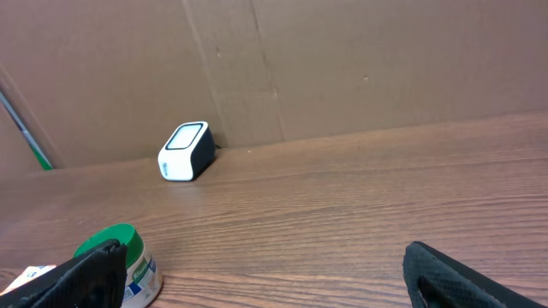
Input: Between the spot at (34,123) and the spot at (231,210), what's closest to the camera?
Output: the spot at (231,210)
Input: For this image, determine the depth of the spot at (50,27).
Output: 68.7 cm
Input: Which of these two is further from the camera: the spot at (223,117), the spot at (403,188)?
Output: the spot at (223,117)
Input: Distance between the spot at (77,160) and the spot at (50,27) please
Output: 41.4 cm
